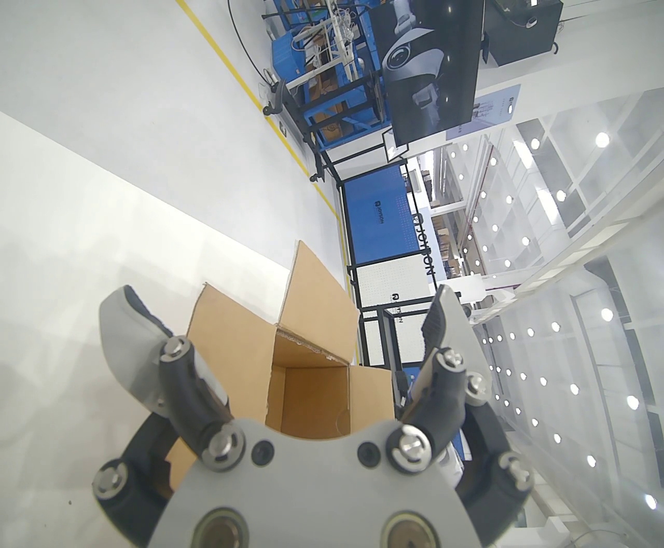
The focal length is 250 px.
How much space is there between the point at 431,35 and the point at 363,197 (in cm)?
205.5

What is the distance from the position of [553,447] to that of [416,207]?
517.9 centimetres

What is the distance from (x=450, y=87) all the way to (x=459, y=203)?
346.4 centimetres

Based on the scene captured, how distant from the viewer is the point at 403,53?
1.868 m

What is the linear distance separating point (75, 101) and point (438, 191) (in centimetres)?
576.2

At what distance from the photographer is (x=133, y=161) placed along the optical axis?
3.224ft

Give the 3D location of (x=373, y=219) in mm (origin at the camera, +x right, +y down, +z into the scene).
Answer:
(793, -840, 3535)

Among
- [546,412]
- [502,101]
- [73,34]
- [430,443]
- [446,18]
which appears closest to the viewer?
[430,443]

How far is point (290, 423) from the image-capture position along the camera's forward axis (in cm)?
38.6

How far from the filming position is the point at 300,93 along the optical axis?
2753mm

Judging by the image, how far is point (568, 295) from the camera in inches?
149.98

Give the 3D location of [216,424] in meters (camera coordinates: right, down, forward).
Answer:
(-0.028, 0.040, 0.067)

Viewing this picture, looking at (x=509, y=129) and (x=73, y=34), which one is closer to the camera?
(x=73, y=34)

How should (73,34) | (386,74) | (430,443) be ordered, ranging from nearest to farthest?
(430,443)
(73,34)
(386,74)

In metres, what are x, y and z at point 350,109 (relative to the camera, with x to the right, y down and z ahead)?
(0.346, -1.746, 2.515)

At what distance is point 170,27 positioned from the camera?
127.4 centimetres

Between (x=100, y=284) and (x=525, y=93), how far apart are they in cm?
400.2

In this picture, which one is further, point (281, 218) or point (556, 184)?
point (556, 184)

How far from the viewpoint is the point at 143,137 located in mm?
1041

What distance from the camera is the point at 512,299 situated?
178.26 inches

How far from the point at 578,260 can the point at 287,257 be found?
4293 mm

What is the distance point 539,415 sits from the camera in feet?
14.936

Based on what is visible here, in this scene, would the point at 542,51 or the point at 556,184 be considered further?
the point at 556,184
